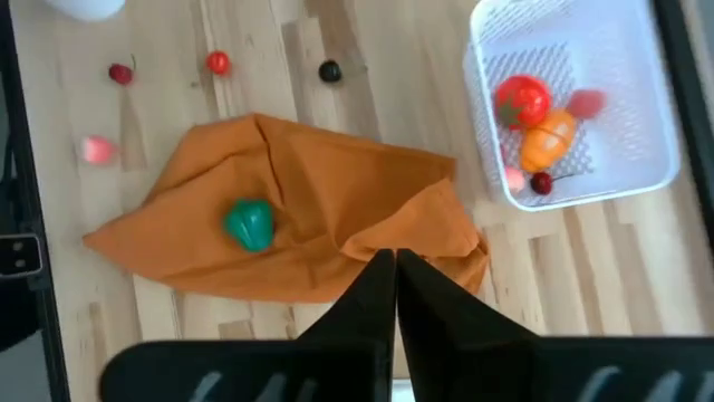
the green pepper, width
About 4.9 cm across.
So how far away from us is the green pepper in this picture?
36.6 cm, roughly.
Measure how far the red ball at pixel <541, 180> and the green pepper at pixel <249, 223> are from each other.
Somewhere around 30.2 cm.
